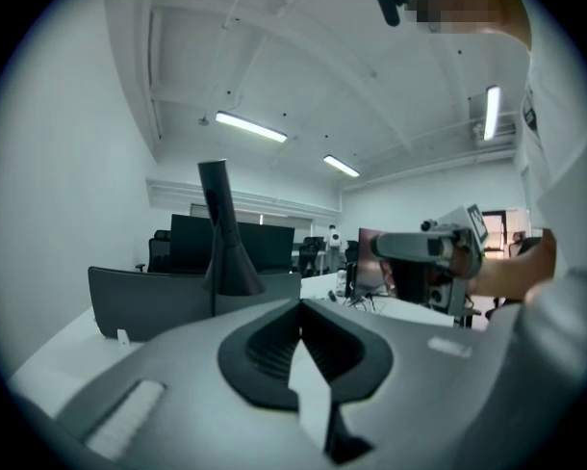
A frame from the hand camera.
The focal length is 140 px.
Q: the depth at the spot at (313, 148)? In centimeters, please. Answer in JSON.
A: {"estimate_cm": 352.7}
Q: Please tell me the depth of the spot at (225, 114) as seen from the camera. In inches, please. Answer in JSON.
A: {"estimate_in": 68.0}
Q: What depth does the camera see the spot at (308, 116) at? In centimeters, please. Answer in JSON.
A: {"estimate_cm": 246.5}
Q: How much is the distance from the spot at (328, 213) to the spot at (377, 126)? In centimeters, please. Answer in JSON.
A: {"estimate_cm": 305.9}
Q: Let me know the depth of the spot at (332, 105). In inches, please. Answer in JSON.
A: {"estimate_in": 84.4}
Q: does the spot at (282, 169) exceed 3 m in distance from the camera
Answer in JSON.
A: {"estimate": true}
